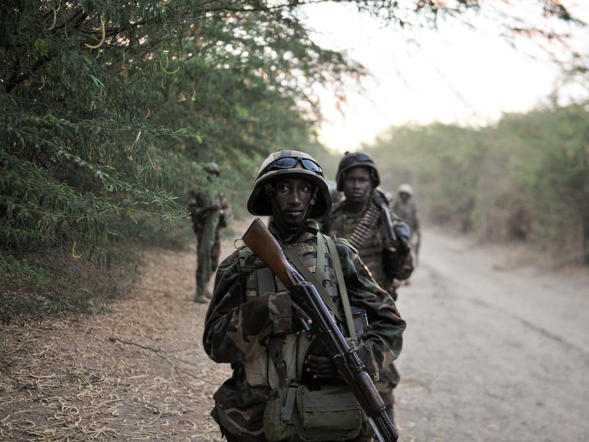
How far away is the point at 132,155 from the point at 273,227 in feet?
3.22

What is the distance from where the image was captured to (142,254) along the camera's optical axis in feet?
18.8

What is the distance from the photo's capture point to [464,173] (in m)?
33.7

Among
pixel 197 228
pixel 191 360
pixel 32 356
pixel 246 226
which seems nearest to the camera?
pixel 32 356

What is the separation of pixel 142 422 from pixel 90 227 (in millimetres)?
1535

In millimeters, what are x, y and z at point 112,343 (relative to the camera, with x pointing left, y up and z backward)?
(1538, -1030, -4782)

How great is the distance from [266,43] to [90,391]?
3341 millimetres

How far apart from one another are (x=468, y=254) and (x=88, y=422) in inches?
840

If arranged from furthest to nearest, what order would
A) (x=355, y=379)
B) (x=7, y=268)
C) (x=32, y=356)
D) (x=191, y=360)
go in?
1. (x=191, y=360)
2. (x=32, y=356)
3. (x=7, y=268)
4. (x=355, y=379)

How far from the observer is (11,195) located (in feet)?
9.06

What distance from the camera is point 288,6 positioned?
160 inches

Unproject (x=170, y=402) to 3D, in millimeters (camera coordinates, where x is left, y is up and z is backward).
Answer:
(933, -1366, -4267)

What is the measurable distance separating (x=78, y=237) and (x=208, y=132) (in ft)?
8.47

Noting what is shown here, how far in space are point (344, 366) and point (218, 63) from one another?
4008 mm

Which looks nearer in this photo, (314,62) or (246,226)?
(314,62)

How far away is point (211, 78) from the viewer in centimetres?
517

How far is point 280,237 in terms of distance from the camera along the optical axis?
267cm

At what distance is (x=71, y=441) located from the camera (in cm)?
314

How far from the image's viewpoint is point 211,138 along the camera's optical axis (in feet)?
19.4

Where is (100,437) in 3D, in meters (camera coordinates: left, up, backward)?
(1.14, -1.27, -3.35)

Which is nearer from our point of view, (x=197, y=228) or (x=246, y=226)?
(x=197, y=228)

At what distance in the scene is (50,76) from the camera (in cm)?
290

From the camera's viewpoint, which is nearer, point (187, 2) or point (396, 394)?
point (187, 2)
